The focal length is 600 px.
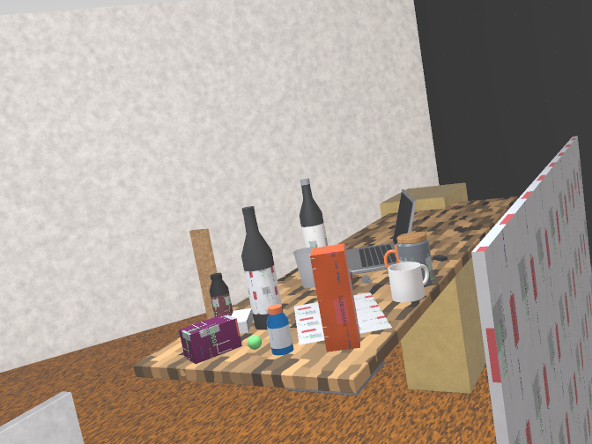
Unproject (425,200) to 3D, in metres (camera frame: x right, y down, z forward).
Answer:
(0.594, -0.098, 2.726)

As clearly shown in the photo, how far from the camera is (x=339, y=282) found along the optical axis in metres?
1.225

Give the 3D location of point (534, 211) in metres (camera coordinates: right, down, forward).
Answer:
(0.549, -0.023, 1.371)

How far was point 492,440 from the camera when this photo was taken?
95.41 inches

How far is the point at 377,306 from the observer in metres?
1.494

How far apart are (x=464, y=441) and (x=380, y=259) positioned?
1.036 m

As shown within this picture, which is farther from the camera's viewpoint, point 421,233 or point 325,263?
point 421,233

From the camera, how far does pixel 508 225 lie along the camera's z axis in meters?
1.103

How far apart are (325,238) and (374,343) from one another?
73.9cm

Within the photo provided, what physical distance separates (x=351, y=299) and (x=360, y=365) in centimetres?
13.9

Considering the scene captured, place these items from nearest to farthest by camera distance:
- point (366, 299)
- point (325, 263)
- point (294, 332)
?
1. point (325, 263)
2. point (294, 332)
3. point (366, 299)

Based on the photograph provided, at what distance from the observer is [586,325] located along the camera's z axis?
2.231m

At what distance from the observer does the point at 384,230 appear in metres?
2.440

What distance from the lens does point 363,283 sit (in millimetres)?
1723

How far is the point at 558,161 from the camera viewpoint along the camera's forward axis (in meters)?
1.842

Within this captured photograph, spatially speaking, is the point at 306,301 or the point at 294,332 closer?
the point at 294,332

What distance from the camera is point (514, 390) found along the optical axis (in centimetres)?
104.3

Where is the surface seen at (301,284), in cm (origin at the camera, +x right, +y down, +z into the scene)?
(1.8, 19.2, 182.4)

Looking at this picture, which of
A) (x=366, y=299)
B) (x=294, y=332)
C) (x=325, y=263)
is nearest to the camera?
(x=325, y=263)

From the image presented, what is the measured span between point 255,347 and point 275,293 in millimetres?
172

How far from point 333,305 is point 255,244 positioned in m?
0.296

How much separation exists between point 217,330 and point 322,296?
0.273 m

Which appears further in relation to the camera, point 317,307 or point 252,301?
point 317,307
